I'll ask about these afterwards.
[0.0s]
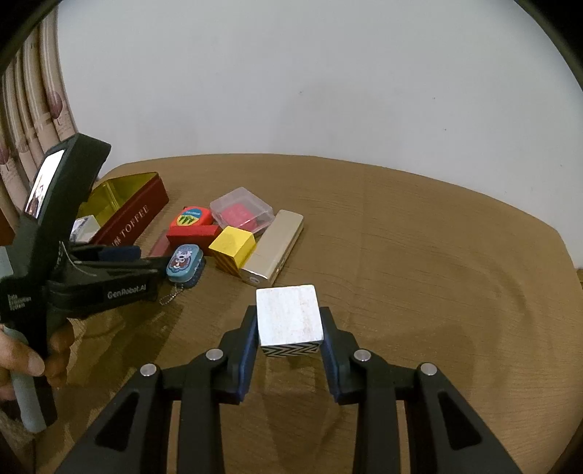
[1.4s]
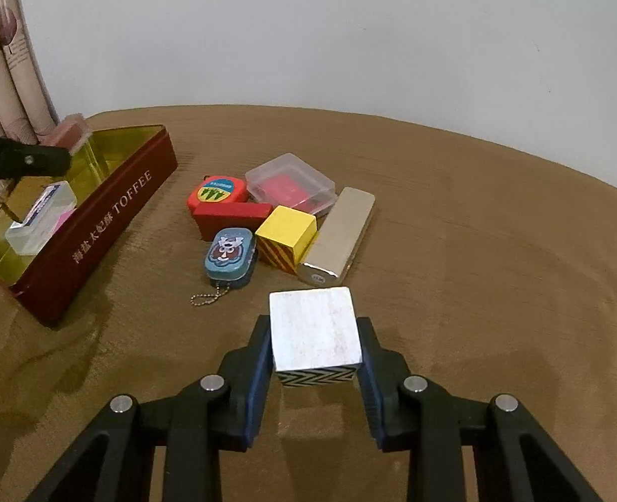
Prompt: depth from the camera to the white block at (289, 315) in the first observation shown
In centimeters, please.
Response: 9.8 cm

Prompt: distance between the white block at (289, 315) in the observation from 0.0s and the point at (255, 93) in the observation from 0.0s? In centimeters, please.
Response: 36.7 cm

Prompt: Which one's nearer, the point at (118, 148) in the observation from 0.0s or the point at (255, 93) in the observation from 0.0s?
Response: the point at (255, 93) in the observation from 0.0s

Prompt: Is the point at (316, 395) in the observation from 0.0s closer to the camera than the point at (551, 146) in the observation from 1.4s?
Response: yes

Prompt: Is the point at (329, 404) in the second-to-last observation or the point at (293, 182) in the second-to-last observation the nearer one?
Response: the point at (329, 404) in the second-to-last observation

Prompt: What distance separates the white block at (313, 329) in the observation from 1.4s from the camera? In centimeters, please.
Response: 9.3 cm

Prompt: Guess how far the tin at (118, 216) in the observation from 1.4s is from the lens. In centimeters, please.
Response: 24.5 cm

